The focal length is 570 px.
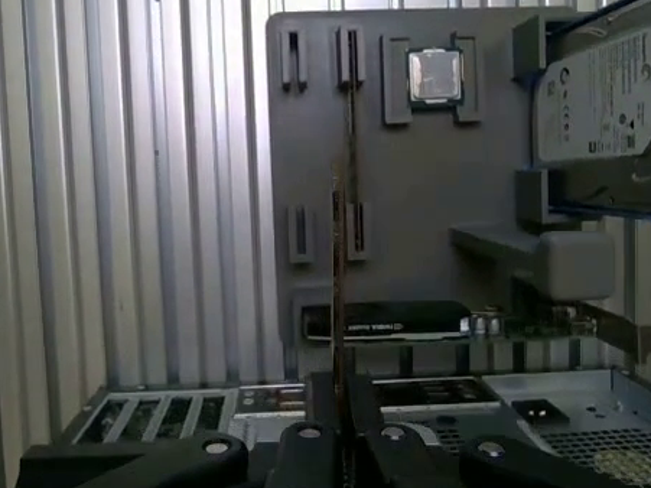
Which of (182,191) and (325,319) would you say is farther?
(182,191)

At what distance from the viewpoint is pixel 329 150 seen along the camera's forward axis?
36.6cm

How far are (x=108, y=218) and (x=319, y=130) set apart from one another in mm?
149

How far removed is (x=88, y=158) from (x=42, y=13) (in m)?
0.10

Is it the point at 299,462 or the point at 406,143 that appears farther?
the point at 406,143

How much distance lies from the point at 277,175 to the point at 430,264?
11.6 centimetres

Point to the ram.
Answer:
(344,237)

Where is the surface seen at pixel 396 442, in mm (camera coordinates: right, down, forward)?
(13, 37, 109)

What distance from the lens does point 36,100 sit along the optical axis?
1.161ft

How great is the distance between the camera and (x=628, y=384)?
0.38 metres

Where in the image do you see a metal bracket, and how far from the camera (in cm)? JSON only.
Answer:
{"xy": [627, 334], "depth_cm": 28.3}

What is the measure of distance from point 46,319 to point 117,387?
0.213 feet

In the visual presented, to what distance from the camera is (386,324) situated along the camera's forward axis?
1.014 feet

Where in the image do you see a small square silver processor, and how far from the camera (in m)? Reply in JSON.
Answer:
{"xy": [435, 77], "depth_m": 0.355}

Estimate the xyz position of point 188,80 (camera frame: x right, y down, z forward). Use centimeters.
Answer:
(-8.9, -10.6, 36.1)

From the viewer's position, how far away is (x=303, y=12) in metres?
0.35

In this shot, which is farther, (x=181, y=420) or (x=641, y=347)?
(x=181, y=420)

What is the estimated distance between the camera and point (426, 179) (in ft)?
1.23

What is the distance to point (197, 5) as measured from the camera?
35.7 cm

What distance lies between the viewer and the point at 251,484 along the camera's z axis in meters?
0.10
